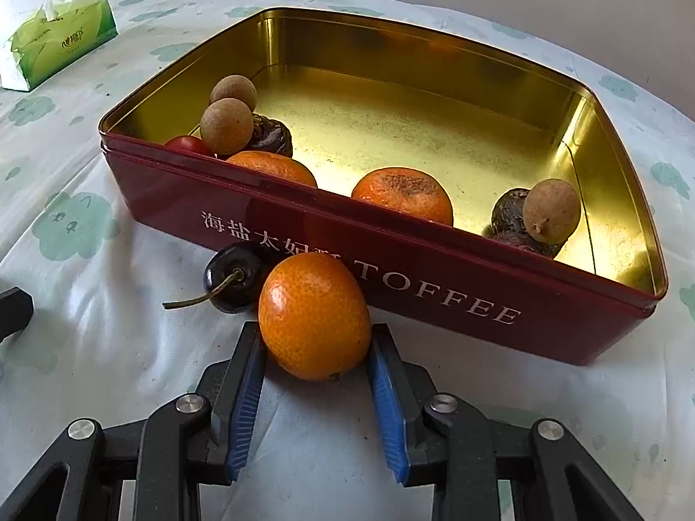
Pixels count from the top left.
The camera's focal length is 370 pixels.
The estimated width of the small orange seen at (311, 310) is 3 cm.
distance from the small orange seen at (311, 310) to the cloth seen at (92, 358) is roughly 9 cm
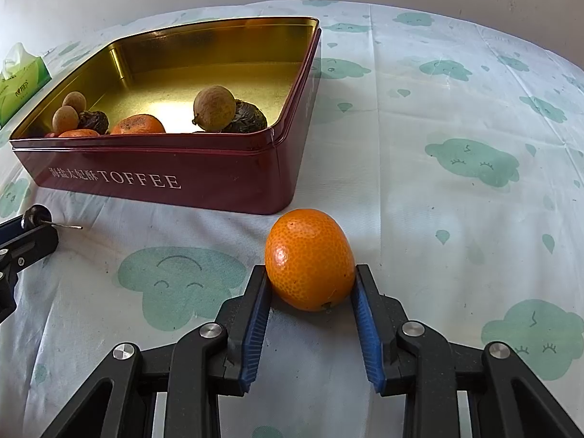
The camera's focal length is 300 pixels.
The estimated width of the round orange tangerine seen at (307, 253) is 3 cm.
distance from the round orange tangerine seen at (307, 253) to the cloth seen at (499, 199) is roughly 13 cm
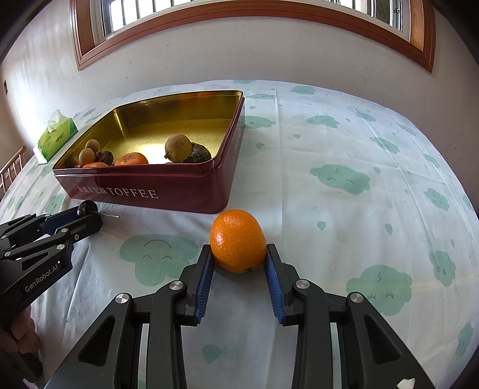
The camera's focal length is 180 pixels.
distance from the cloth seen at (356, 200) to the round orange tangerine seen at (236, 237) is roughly 13 cm
